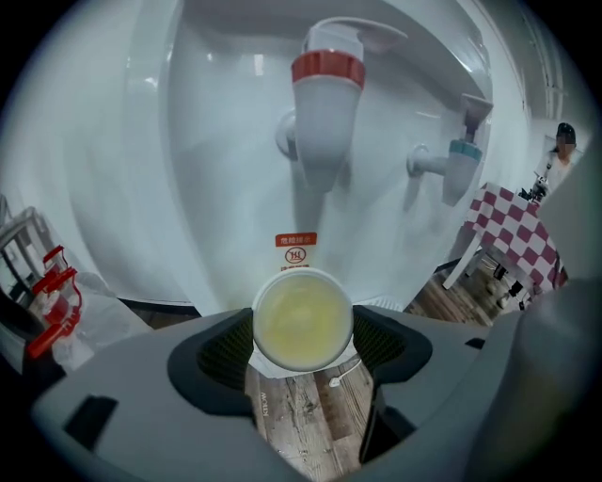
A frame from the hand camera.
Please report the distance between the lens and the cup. 4.0 inches
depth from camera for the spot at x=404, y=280 6.5 inches
